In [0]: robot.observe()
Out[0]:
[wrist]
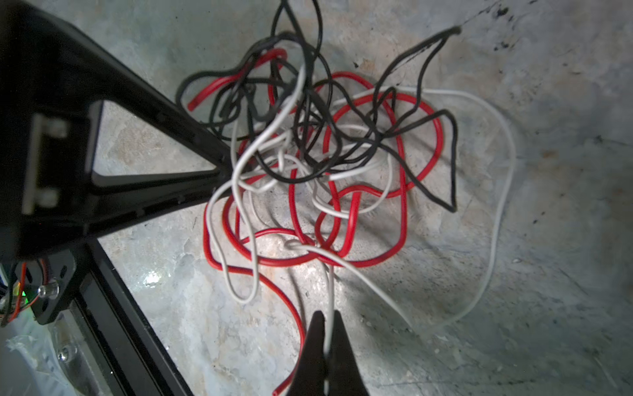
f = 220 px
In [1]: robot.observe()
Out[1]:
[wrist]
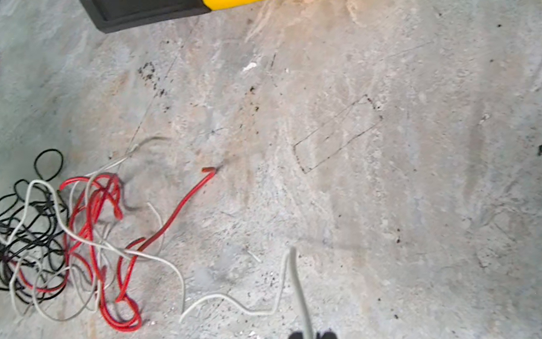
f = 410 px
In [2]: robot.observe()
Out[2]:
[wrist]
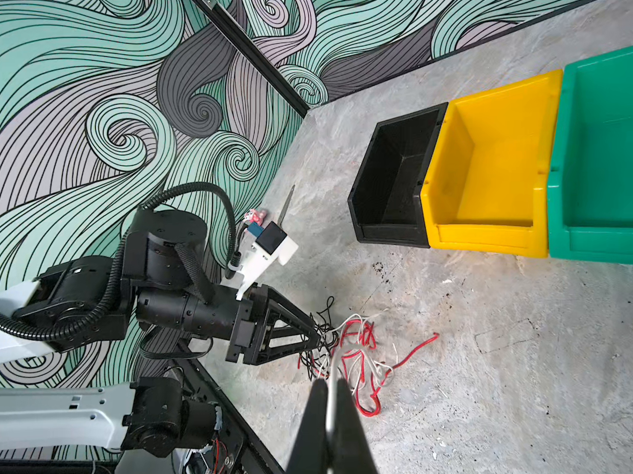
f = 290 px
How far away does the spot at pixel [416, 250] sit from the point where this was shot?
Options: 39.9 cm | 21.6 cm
39.9 cm
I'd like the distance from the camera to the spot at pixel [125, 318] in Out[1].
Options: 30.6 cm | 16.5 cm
30.6 cm
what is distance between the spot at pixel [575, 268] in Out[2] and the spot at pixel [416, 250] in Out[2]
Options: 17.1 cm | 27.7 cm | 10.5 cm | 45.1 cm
17.1 cm
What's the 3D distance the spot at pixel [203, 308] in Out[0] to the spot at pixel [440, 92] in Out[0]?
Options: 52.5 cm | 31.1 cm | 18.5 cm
18.5 cm
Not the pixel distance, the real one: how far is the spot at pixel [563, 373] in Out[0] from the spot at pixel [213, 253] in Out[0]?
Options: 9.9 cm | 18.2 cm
18.2 cm
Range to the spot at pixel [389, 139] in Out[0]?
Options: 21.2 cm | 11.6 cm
11.6 cm
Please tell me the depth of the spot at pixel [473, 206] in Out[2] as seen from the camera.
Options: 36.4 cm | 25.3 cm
36.4 cm
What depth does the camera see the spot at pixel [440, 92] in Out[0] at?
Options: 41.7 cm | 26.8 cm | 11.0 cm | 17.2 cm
11.0 cm
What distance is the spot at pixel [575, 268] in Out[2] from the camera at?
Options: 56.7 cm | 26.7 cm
26.7 cm
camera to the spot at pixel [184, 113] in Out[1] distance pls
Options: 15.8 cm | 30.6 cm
30.6 cm
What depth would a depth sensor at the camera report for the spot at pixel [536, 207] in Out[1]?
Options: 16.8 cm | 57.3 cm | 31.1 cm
16.8 cm
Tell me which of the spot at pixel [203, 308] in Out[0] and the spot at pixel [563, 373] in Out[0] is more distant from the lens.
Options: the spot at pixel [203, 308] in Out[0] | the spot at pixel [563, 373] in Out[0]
the spot at pixel [203, 308] in Out[0]
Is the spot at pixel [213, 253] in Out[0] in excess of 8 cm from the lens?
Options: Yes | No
Yes
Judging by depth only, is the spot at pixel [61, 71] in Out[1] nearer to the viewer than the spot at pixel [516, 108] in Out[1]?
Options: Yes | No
No
